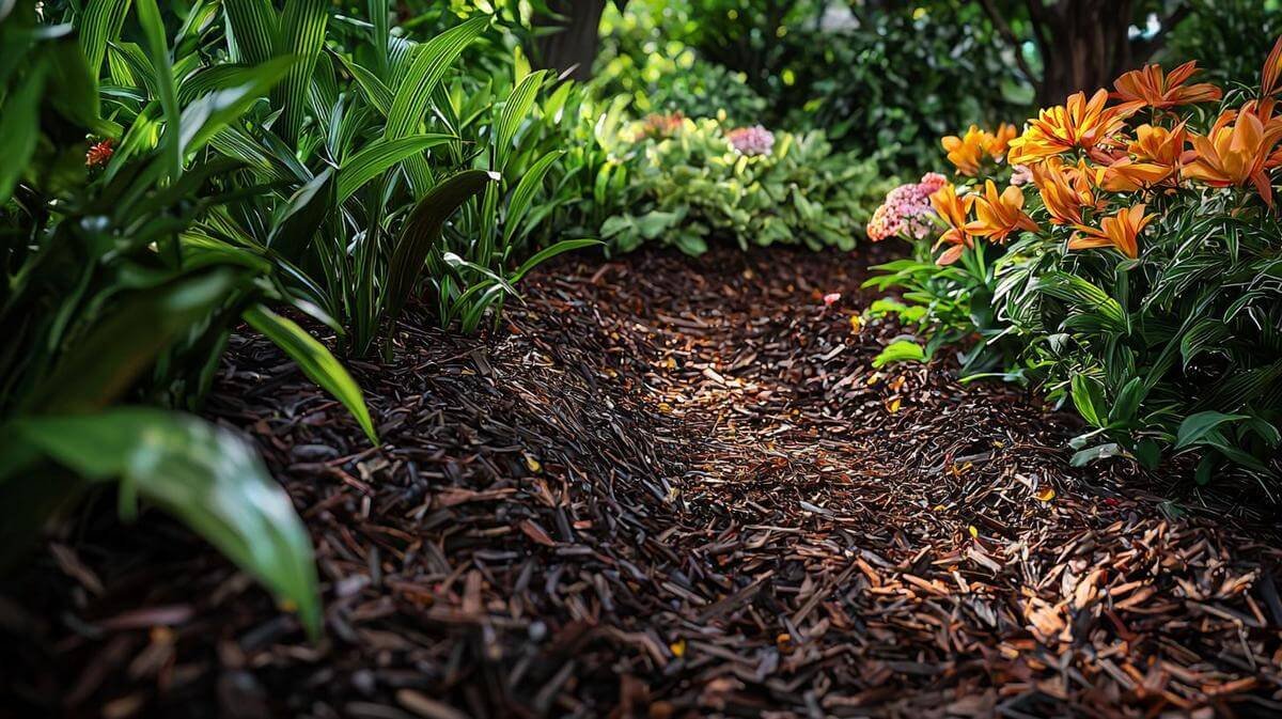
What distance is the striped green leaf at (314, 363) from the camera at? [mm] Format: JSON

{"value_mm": 789}

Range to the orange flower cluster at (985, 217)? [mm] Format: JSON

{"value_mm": 1096}

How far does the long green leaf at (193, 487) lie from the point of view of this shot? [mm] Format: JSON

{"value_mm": 567}

